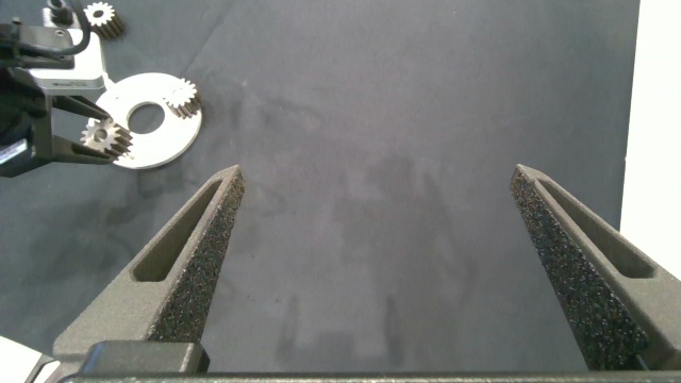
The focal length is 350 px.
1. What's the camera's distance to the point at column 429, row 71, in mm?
~497 mm.
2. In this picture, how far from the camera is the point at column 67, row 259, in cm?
~39.0 cm.
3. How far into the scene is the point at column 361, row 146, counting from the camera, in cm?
~45.3 cm.
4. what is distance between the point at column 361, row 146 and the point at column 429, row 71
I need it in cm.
~15.8 cm.
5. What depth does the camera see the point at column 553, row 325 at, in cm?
~38.8 cm.
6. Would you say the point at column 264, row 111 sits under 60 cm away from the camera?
Yes.
